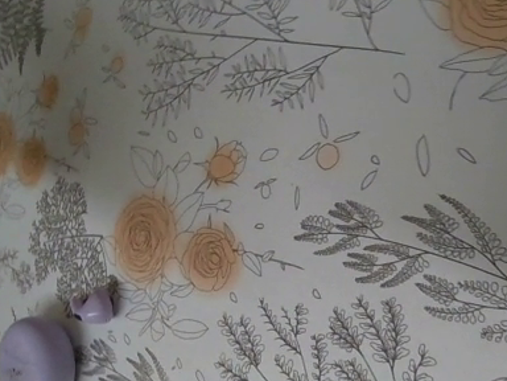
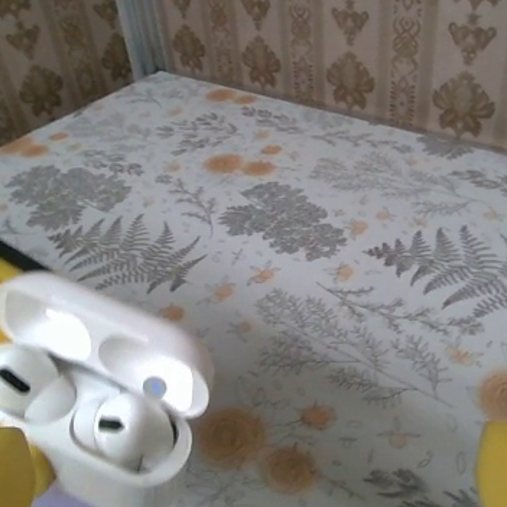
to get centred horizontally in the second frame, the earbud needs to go right.
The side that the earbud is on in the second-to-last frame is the left.
